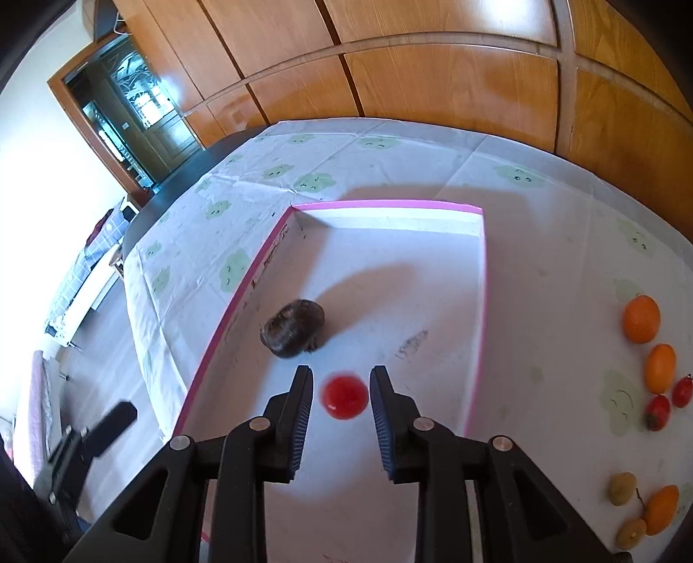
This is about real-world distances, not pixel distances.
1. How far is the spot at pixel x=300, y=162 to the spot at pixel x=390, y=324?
around 32.2 cm
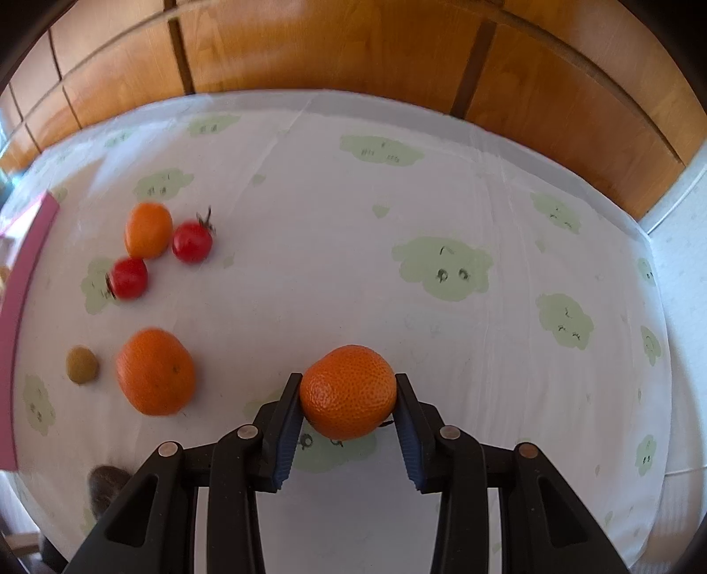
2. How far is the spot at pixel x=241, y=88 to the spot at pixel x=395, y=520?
around 46.9 cm
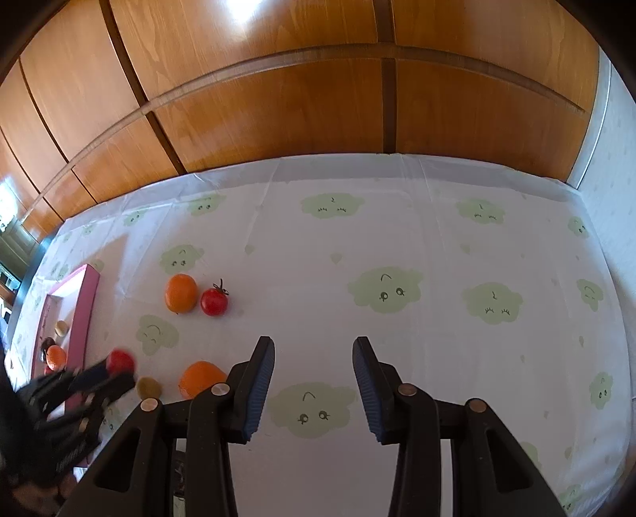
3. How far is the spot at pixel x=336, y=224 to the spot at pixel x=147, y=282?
around 24.2 cm
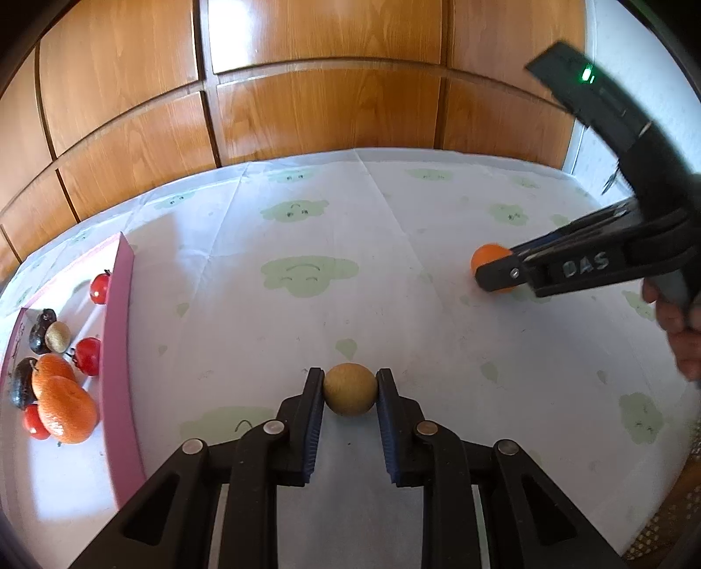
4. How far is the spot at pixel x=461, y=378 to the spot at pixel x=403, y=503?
around 7.3 cm
